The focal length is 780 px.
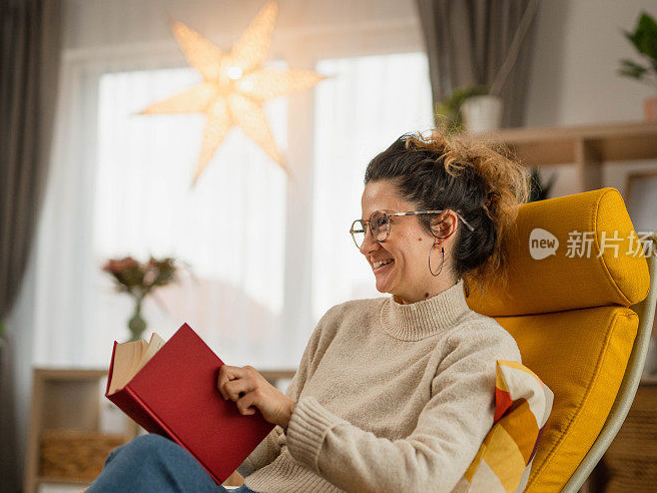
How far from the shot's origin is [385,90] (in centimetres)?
334

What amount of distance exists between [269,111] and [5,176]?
129 centimetres

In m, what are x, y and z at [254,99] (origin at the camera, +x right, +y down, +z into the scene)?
(-0.28, -0.56, 2.95)

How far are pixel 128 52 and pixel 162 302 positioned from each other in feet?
4.00

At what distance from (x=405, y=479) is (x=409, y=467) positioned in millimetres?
17

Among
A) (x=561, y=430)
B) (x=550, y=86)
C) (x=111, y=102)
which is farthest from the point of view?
(x=111, y=102)

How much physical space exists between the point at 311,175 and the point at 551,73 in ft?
3.59

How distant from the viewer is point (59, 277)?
3734mm

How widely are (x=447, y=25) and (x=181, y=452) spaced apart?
243 cm

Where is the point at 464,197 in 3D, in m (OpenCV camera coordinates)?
(0.26, -0.09, 1.47)

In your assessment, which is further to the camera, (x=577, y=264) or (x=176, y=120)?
(x=176, y=120)

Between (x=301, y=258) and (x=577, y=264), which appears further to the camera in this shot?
(x=301, y=258)

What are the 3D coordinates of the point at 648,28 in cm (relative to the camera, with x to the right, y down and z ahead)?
(106, -73, 255)

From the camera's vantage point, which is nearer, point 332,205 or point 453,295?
point 453,295

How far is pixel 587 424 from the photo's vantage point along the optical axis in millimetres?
1319

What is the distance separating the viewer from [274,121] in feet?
11.5

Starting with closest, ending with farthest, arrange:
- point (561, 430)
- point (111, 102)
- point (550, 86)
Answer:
point (561, 430), point (550, 86), point (111, 102)

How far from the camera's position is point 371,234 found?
1.47 m

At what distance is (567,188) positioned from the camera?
300cm

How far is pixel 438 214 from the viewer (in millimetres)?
1449

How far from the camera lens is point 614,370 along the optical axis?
4.45 feet

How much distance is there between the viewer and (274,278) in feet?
11.3

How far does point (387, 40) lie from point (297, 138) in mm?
582
